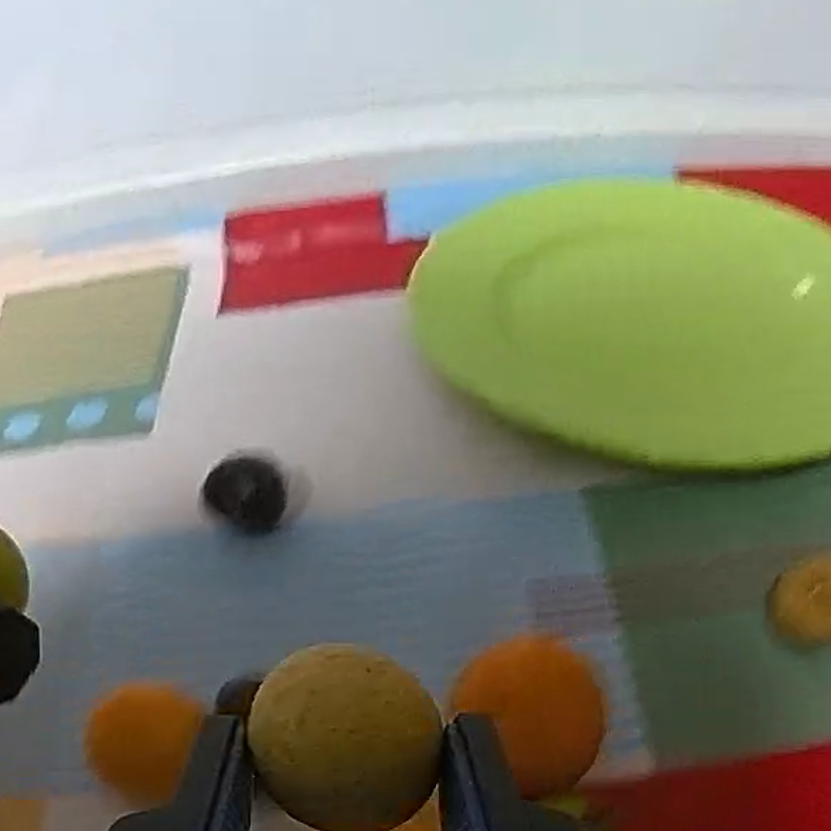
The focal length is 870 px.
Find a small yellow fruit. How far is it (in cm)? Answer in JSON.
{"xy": [343, 729], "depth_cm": 10.9}
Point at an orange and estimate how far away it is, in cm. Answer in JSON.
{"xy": [531, 684], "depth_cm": 19.7}
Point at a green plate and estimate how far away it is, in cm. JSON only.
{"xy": [673, 326], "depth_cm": 34.3}
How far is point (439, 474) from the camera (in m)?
0.304
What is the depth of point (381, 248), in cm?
42.0
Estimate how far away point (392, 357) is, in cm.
35.9
